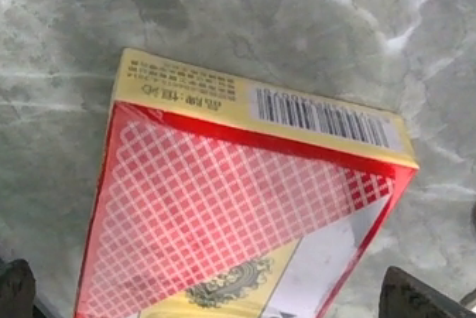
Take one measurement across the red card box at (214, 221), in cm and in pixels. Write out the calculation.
True size ≈ 6.5 cm
Opposite edges: (94, 200), (366, 249)
Size in pixels = √((366 - 94)² + (249 - 200)²) = 276 px
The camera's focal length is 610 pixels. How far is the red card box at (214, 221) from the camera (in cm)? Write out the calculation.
Depth = focal length · true size / size in pixels = 610 · 6.5 / 276 = 14.4 cm
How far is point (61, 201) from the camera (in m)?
0.163
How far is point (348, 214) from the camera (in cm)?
13.9
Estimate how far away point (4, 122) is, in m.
0.145
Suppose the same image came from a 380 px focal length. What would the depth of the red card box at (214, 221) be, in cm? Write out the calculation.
Depth = focal length · true size / size in pixels = 380 · 6.5 / 276 = 8.9 cm
